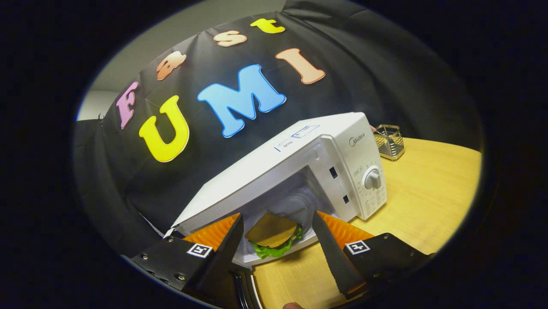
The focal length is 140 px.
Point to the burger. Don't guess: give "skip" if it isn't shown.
(272, 235)
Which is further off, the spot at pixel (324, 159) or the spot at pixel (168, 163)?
the spot at pixel (168, 163)
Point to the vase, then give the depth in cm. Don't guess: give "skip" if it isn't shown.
skip
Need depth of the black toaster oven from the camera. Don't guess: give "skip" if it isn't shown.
skip
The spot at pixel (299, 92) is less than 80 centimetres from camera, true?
yes
